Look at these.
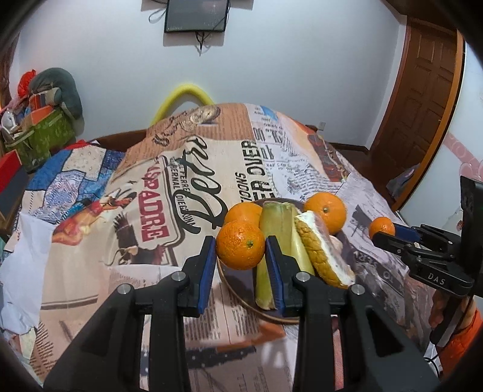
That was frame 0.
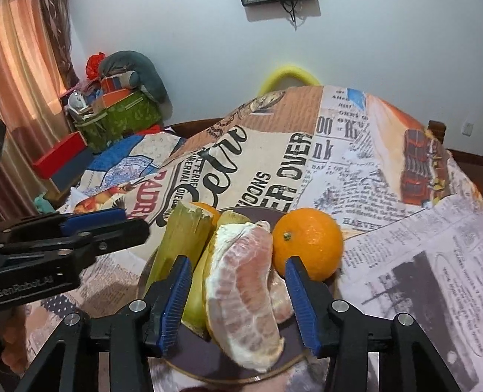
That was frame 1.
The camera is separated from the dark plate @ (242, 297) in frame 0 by 17 cm.
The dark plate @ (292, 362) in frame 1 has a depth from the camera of 13 cm.
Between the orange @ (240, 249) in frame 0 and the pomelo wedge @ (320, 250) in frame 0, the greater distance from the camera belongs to the pomelo wedge.
